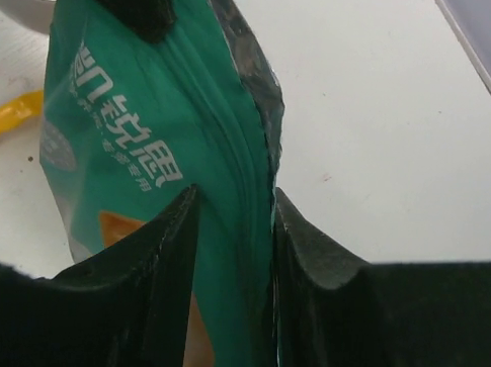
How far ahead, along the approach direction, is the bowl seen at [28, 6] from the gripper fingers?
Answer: 26.9 centimeters
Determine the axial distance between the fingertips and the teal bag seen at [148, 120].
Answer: 1.3 centimeters
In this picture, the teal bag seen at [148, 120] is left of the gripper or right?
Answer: Left
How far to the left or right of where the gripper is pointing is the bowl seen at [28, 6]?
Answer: Left by 20.6 centimeters
